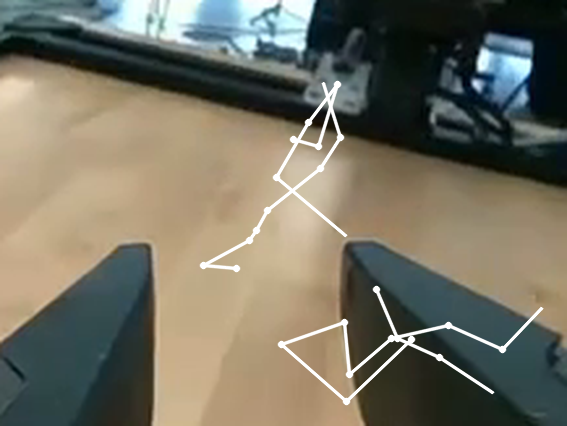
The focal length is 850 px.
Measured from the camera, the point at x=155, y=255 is forty-nine centimetres away.
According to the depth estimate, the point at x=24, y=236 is forty-seven centimetres from the camera.
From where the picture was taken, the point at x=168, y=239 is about fifty-one centimetres away.
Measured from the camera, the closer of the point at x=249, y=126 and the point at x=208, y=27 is the point at x=249, y=126.
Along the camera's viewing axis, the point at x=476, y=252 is fifty-nine centimetres out.
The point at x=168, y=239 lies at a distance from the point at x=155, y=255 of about two centimetres.
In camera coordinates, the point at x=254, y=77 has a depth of eighty centimetres.
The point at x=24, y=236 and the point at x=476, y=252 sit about thirty centimetres from each other.
